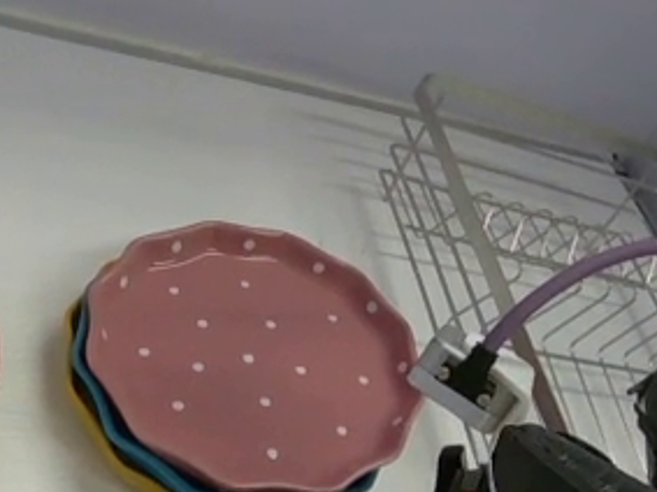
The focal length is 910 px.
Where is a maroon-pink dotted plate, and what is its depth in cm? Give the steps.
Pixel: (249, 353)
Edge pixels: (97, 274), (403, 446)
Size in the image = sqrt((403 - 97)^2 + (446 - 274)^2) = 351 px
Physical size ≈ 19.4 cm
Distance = focal length * physical size / size in the image = 910 * 19.4 / 351 = 50.3 cm
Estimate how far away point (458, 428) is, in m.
0.630
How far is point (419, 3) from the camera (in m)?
0.806
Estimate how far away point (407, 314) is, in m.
0.682
